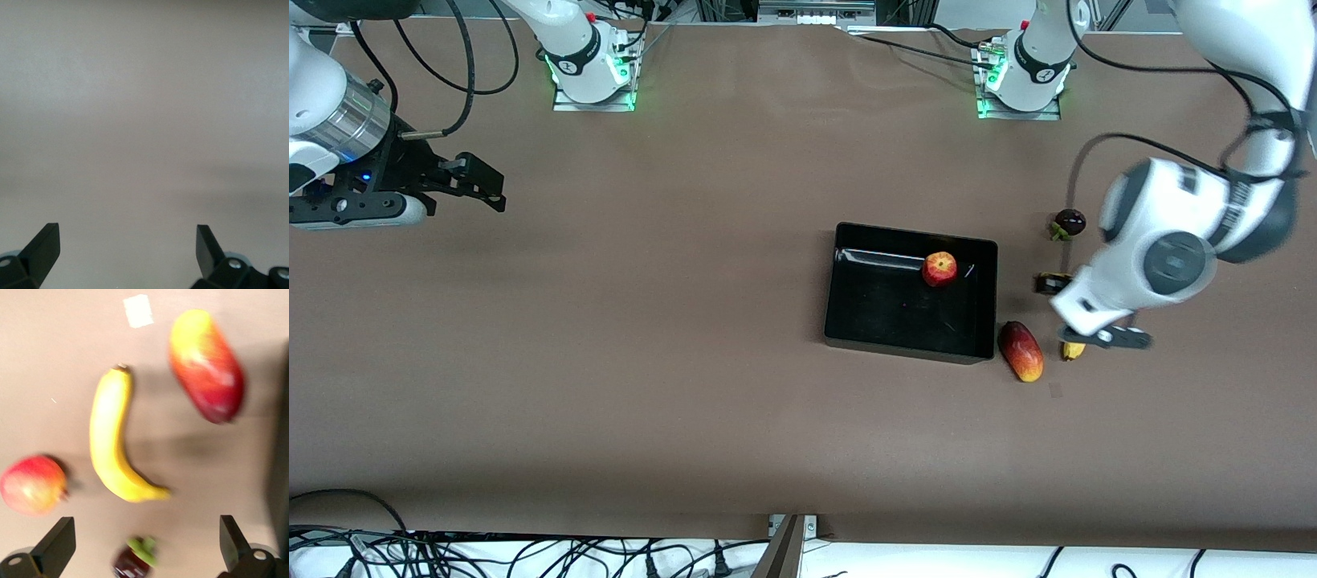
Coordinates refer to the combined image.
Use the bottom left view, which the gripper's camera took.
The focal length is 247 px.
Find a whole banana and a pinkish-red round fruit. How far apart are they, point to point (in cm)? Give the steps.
Whole banana: at (112, 445), depth ≈ 30.6 cm
Pinkish-red round fruit: at (32, 485), depth ≈ 31.0 cm
Offset in the image plane ≈ 11.5 cm
Depth offset = 31.0 − 30.6 = 0.4 cm
Total distance = √(offset in the image plane² + depth offset²) = √(11.5² + 0.4²) = 11.5 cm
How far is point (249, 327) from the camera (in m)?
0.266
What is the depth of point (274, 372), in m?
0.280
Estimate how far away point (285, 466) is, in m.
0.243
